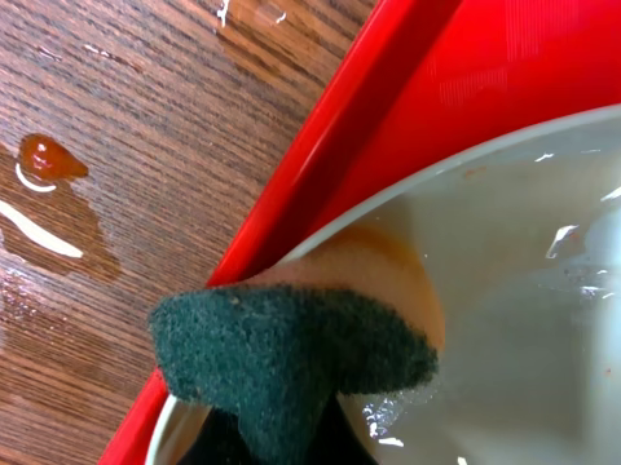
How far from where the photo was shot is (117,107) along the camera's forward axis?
3.04 inches

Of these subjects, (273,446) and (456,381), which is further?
(456,381)

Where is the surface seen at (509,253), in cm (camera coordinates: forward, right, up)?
(8.9, 4.0, -0.4)

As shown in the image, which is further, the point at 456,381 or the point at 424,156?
the point at 456,381

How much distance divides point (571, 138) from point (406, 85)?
0.03 metres

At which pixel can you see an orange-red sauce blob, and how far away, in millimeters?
(47,158), 79 millimeters

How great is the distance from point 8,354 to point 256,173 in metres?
0.07

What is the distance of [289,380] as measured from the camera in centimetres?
6.6

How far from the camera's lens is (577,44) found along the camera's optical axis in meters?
0.08

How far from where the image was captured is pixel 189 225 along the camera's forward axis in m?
0.09

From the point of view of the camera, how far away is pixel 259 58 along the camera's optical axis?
0.08 meters

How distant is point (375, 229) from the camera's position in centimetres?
8.5

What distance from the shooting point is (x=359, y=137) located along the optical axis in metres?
0.08

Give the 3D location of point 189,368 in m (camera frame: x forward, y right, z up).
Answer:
(0.070, -0.021, -0.023)

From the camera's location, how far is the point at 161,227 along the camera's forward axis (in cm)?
8.6

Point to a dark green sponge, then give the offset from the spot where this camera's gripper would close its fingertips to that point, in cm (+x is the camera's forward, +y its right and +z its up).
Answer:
[293, 355], offset (-2.9, 0.5, 1.5)

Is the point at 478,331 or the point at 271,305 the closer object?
the point at 271,305

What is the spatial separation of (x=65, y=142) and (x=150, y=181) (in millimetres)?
18

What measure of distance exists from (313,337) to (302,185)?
0.098 feet
